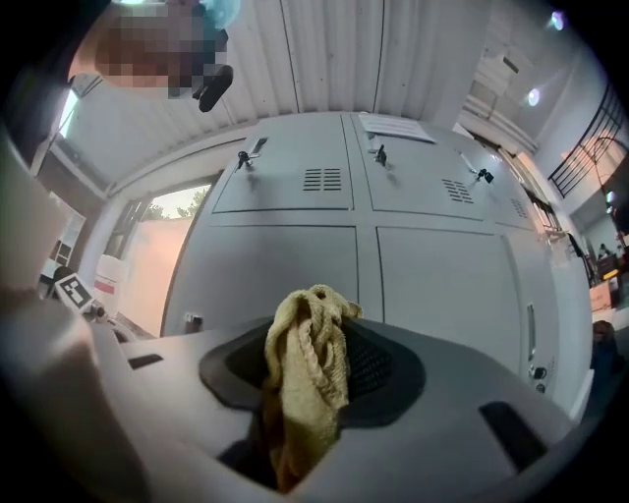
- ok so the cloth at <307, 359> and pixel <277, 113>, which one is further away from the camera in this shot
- Pixel <277, 113>
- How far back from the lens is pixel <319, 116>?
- 402mm
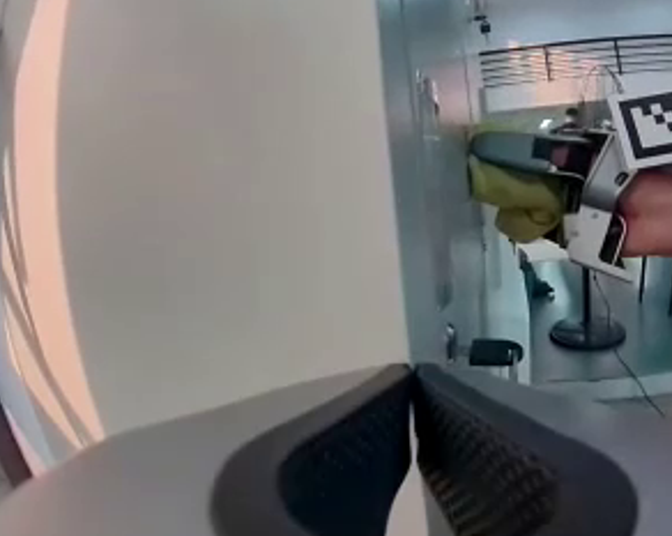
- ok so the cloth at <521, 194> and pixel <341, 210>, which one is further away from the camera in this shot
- The cloth at <521, 194>
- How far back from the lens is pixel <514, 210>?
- 300mm
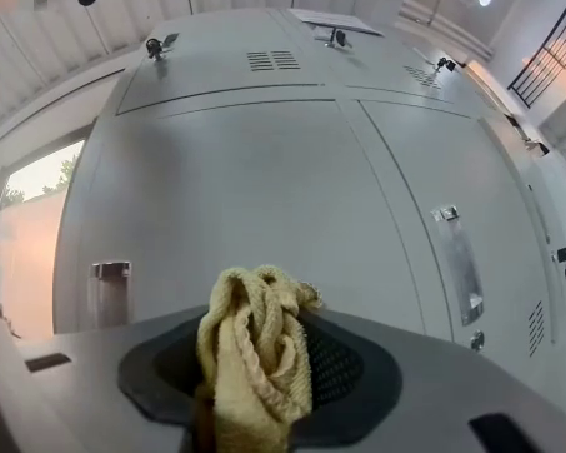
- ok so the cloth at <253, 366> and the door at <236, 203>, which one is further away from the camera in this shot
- The door
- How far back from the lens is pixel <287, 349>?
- 73mm
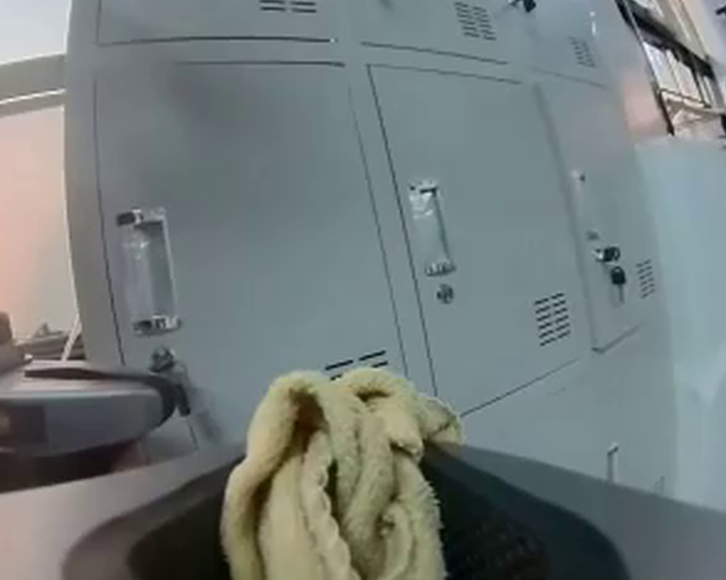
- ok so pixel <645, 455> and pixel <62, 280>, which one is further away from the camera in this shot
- Pixel <62, 280>
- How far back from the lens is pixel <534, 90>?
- 510mm
